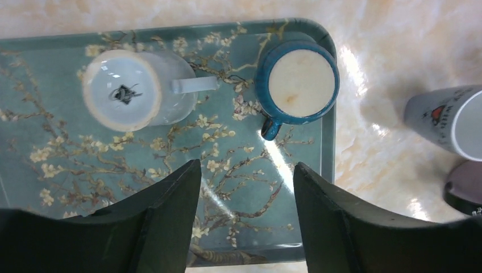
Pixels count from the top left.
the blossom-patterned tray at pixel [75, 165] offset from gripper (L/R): Left: 22 cm.
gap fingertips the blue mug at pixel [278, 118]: 11 cm.
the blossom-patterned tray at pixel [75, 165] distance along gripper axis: 9 cm.
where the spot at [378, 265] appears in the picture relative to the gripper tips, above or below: Below.
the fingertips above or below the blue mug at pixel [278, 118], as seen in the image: Below.
